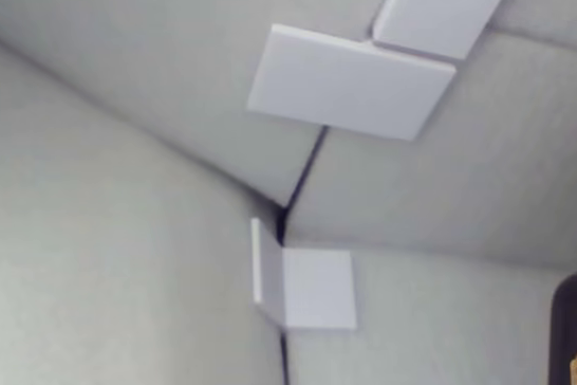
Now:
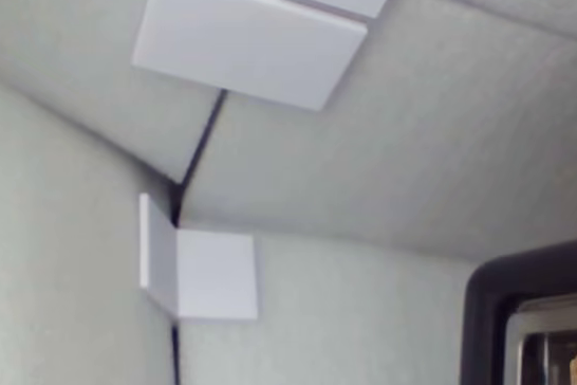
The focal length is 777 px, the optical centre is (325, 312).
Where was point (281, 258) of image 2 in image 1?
[379, 272]
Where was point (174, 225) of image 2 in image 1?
[281, 244]
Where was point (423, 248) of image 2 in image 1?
[511, 259]
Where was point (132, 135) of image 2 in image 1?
[245, 168]
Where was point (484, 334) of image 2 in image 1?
[570, 342]
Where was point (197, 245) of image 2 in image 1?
[301, 262]
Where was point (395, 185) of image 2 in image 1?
[484, 203]
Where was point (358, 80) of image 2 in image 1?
[449, 112]
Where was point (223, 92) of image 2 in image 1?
[325, 128]
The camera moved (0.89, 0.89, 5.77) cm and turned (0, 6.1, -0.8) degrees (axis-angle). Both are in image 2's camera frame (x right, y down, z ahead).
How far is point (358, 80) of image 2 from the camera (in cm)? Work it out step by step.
Same point in image 1: (449, 112)
Lens distortion: small
Corrected for the turn = (449, 112) rotated by (0, -6.1, 0.8) degrees = (368, 115)
Disparity in y = 115 - 80 = 35 px
Pixels from centre = 115 - 312 = -197 px
Depth = (focal length × move down - pixels from centre × move ahead) / disparity = (777 × 0.89 - (-197) × 5.77) / 35 = (691.53 - (-1136.69)) / 35 = 1828.22 / 35 = 52.2 cm
